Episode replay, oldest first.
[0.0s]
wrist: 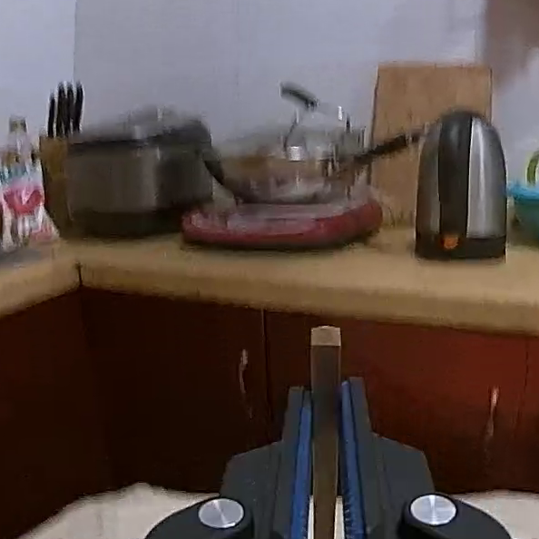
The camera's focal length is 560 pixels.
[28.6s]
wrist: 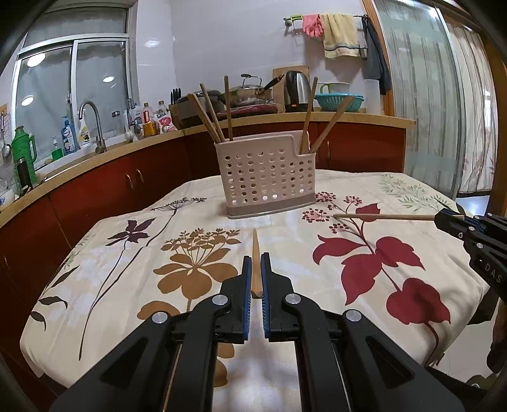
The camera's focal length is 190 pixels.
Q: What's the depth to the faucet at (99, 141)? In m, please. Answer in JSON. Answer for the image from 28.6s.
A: {"answer_m": 0.861}
